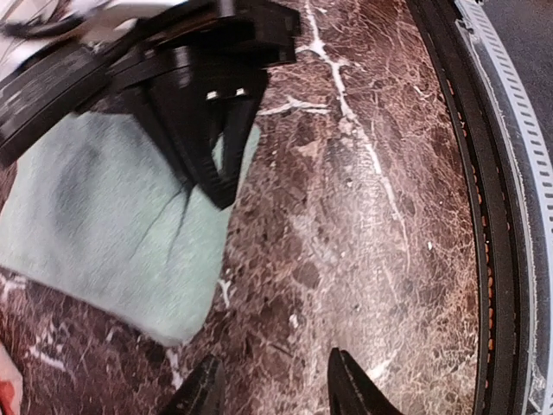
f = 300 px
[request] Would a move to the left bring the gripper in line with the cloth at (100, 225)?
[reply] Yep
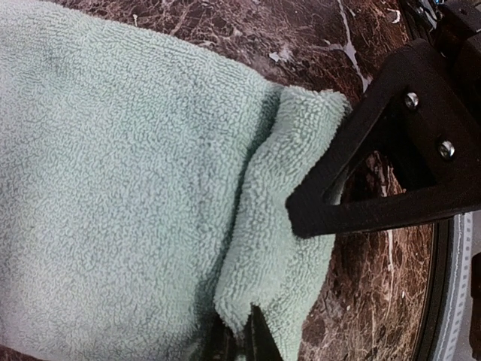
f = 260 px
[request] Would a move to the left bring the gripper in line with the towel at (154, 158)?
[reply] Yep
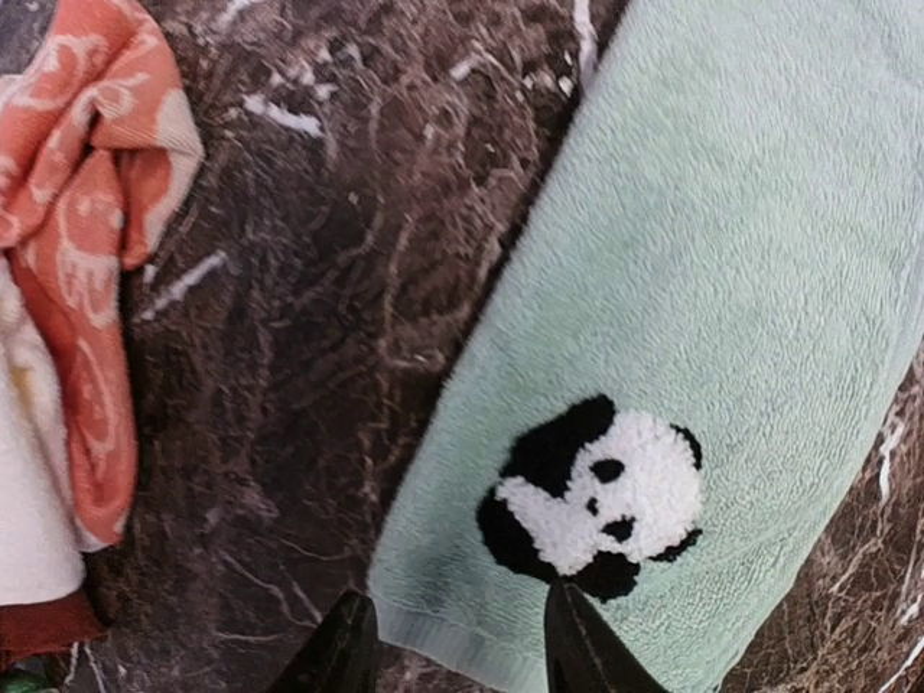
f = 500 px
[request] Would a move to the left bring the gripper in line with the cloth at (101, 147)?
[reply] Yep
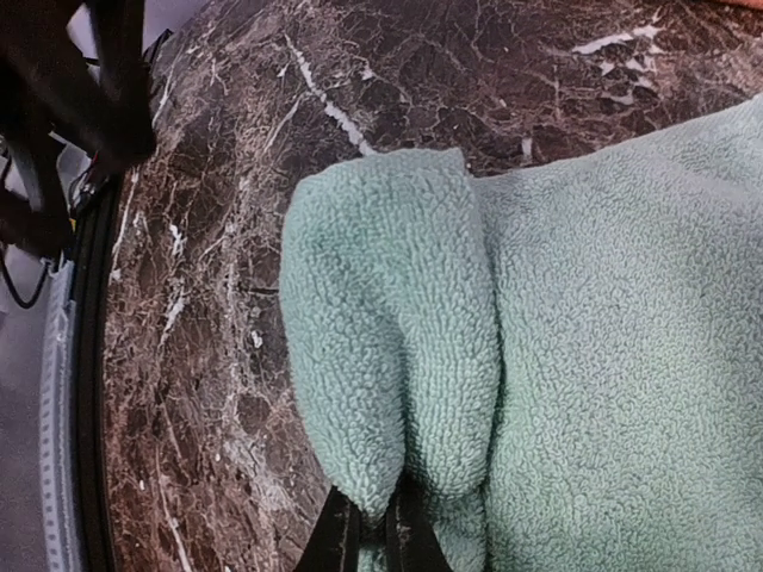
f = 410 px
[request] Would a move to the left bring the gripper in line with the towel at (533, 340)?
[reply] Nope
